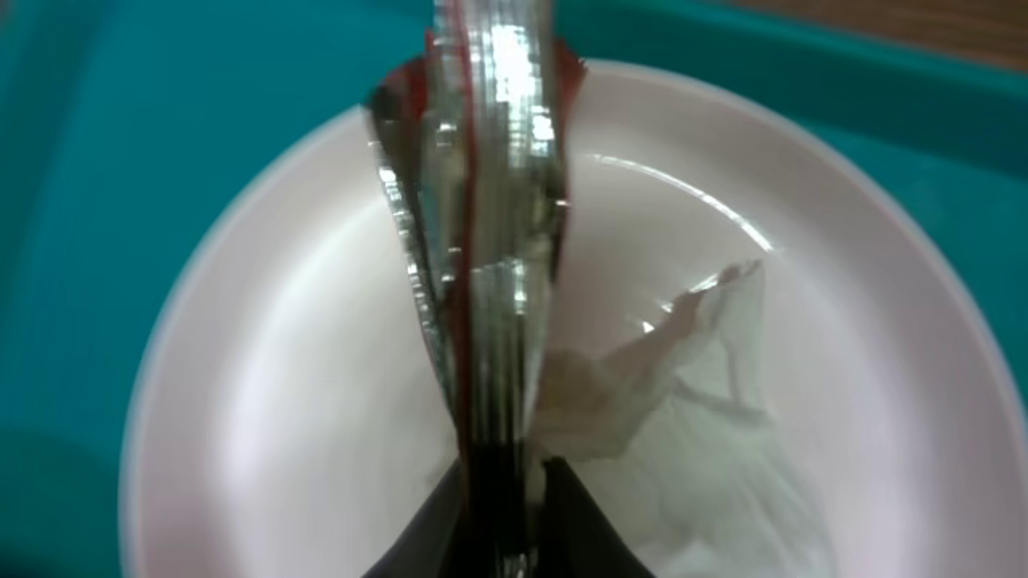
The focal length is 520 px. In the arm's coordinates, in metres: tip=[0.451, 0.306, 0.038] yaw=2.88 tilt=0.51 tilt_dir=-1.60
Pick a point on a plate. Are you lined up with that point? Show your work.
Plate: pixel (286, 450)
Where the gripper would land: (524, 441)
Gap right in the picture ~ -0.061 m
Gap up in the picture ~ -0.005 m
Picture right, in the arm's axes = (cos(yaw), sin(yaw)) = (cos(2.88), sin(2.88)) = (-0.966, 0.259)
Picture up, in the arm's axes = (-sin(yaw), cos(yaw)) = (-0.259, -0.966)
Move = gap right * picture right + gap up * picture up = -0.061 * (-0.966, 0.259) + (-0.005) * (-0.259, -0.966) = (0.060, -0.011) m
Goal = tip + move = (0.451, 0.306) + (0.060, -0.011) = (0.511, 0.295) m
Length of the move = sqrt(0.060**2 + (-0.011)**2) = 0.061 m
Lined up (within 0.02 m)? 0.061 >= 0.02, so no
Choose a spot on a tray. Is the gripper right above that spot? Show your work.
Tray: pixel (140, 79)
Where the gripper would land: (524, 441)
Gap right in the picture ~ -0.114 m
Gap up in the picture ~ 0.099 m
Picture right, in the arm's axes = (cos(yaw), sin(yaw)) = (cos(2.88), sin(2.88)) = (-0.966, 0.259)
Picture up, in the arm's axes = (-sin(yaw), cos(yaw)) = (-0.259, -0.966)
Move = gap right * picture right + gap up * picture up = -0.114 * (-0.966, 0.259) + 0.099 * (-0.259, -0.966) = (0.084, -0.125) m
Goal = tip + move = (0.451, 0.306) + (0.084, -0.125) = (0.535, 0.181) m
Length of the move = sqrt(0.084**2 + (-0.125)**2) = 0.151 m
Lined up (within 0.02 m)? 0.151 >= 0.02, so no
